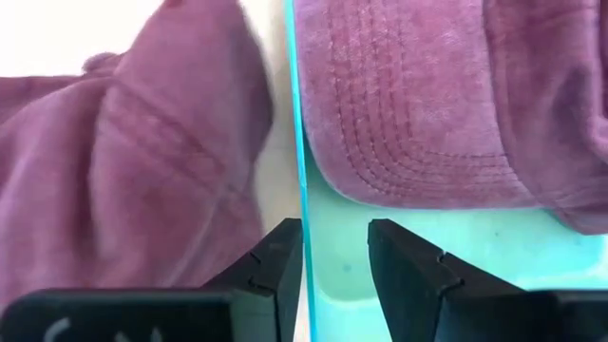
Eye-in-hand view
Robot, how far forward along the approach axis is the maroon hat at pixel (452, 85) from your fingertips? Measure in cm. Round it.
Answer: Approx. 3 cm
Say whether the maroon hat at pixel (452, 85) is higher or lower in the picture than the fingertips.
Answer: Higher
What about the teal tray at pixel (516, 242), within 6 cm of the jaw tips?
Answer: No
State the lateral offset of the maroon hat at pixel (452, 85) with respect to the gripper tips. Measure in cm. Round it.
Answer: Right 5 cm
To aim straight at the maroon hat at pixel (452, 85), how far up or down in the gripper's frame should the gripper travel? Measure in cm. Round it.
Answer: Up 5 cm
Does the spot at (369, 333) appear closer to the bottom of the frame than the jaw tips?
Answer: Yes
